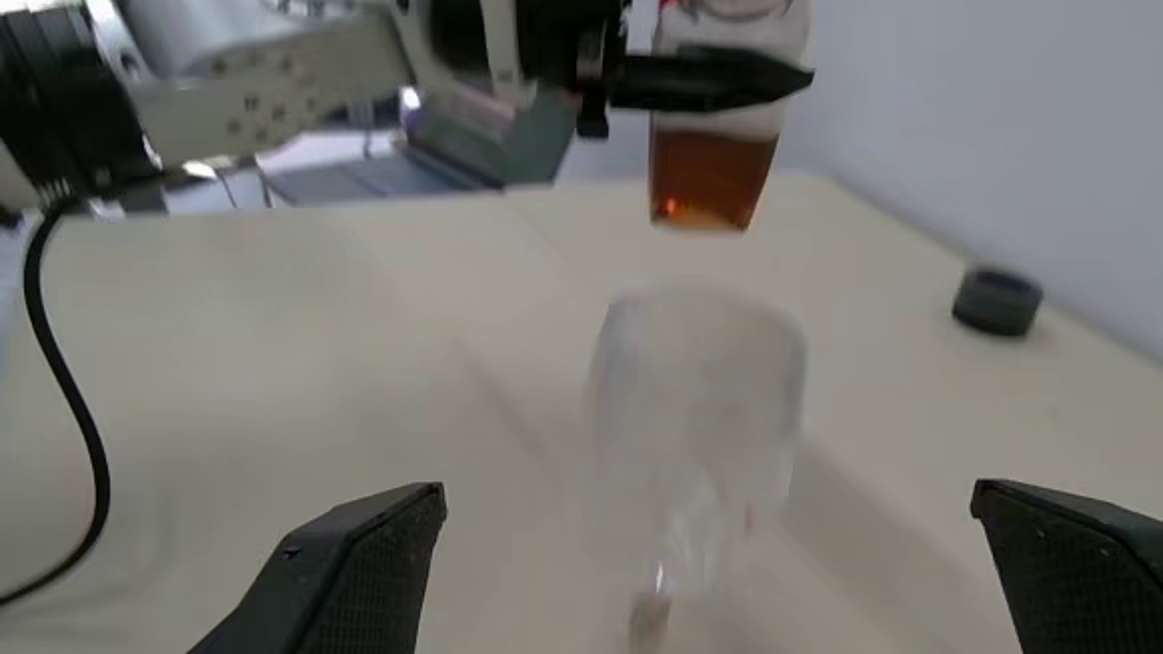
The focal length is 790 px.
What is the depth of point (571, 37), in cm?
27.0
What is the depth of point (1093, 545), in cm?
7.8
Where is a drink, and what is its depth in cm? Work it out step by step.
Pixel: (687, 187)
Endpoints: (652, 174), (763, 185)
Apparent size = √((763 − 652)² + (185 − 174)²) = 112 px
Physical size ≈ 4.7 cm
Depth = focal length × physical size / apparent size = 790 × 4.7 / 112 = 33.2 cm
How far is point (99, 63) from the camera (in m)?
0.265
